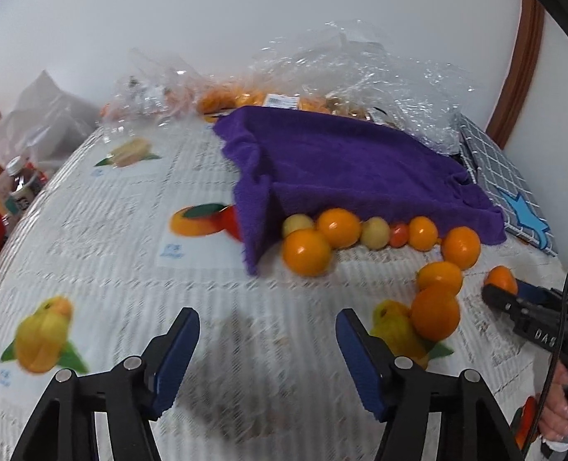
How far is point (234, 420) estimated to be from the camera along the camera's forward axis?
102 millimetres

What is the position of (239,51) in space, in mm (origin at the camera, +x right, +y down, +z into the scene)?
(-80, -351, 400)

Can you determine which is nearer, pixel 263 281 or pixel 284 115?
pixel 263 281

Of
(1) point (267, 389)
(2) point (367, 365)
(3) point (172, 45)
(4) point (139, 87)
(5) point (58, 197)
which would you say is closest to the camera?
(2) point (367, 365)

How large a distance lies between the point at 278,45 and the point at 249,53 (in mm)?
58

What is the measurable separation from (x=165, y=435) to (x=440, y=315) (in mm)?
179

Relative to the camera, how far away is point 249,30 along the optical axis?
1.228 ft

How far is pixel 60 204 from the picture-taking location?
7.53 inches

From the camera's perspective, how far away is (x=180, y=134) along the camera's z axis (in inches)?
12.44

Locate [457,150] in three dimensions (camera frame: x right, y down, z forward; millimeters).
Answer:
(298, -141, 346)

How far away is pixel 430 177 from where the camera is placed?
1.103ft

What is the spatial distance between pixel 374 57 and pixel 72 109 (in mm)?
678

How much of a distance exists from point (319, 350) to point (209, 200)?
6.21 inches

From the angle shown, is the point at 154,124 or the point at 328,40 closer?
the point at 154,124

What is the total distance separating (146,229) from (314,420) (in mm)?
183

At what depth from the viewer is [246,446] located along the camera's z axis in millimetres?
92

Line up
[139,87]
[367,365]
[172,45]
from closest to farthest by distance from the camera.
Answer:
[367,365] → [139,87] → [172,45]

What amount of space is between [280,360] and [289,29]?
0.53 m

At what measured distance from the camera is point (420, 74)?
31.9cm

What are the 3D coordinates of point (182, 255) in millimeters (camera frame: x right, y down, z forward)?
(-74, 17, 174)

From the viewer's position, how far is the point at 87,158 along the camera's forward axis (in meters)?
0.26

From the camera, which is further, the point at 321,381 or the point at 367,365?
the point at 321,381

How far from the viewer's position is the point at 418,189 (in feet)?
0.98
